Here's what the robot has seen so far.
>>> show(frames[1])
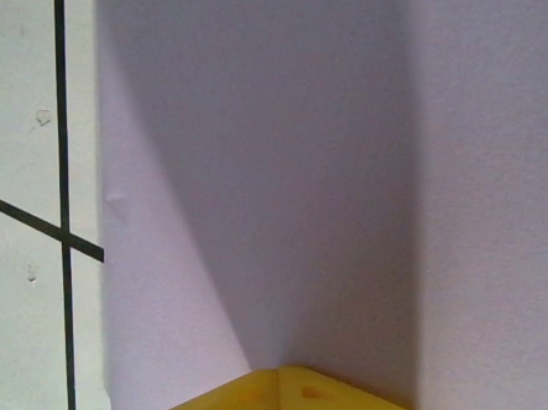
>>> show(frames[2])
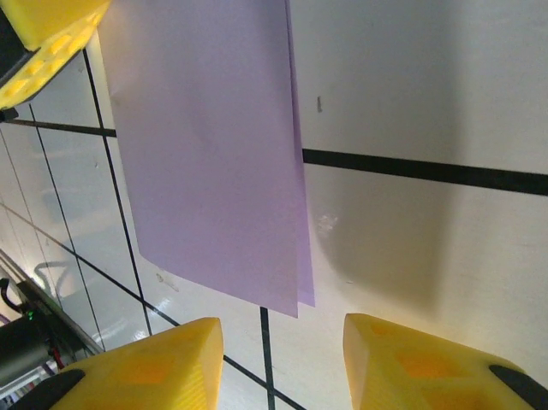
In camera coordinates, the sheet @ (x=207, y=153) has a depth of 11.8 centimeters.
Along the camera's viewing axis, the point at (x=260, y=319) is 13.0 centimeters out.
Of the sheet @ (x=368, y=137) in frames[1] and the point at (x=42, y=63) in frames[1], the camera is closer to the sheet @ (x=368, y=137) in frames[1].
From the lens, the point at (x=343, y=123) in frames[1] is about 7.6 centimeters away.
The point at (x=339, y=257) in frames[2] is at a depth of 9.5 centimeters.
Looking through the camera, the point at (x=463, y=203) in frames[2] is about 6.9 centimeters away.
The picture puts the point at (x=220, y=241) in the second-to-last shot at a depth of 9.5 centimeters.
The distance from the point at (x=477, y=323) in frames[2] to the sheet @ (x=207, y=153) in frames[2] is 9.3 centimeters.
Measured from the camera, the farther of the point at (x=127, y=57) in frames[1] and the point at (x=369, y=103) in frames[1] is the point at (x=127, y=57) in frames[1].
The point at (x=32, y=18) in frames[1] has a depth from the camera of 11.7 centimeters.
